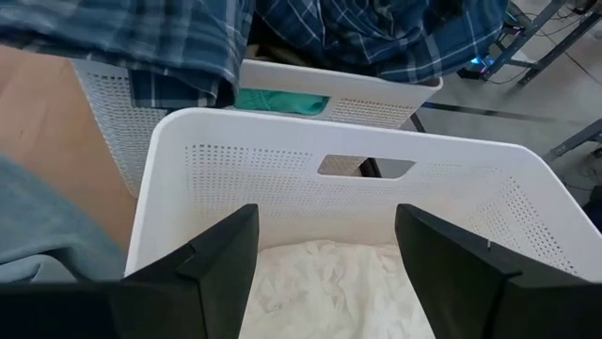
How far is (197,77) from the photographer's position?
7.11 inches

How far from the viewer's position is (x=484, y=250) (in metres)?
0.069

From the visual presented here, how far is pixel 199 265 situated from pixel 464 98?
9.199ft

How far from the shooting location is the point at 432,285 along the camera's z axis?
0.082 meters

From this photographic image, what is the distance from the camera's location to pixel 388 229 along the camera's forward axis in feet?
1.080

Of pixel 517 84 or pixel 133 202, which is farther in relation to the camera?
pixel 517 84

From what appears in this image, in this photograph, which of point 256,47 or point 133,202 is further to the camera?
point 133,202

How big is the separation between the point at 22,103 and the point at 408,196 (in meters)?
0.485

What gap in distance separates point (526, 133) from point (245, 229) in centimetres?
298.5

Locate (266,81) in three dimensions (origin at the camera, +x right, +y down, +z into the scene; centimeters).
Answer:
(-2.5, -6.6, 22.7)

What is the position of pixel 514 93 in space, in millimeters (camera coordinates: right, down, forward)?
(1993, -709, 2788)

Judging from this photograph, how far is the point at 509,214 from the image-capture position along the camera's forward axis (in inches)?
10.89

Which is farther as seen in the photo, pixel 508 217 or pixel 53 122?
pixel 53 122

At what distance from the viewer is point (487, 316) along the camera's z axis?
0.062 metres

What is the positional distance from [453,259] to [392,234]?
0.277 m

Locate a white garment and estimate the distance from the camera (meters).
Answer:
(324, 277), 0.302 meters

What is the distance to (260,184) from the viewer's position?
0.235 meters

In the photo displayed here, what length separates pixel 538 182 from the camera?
10.04 inches
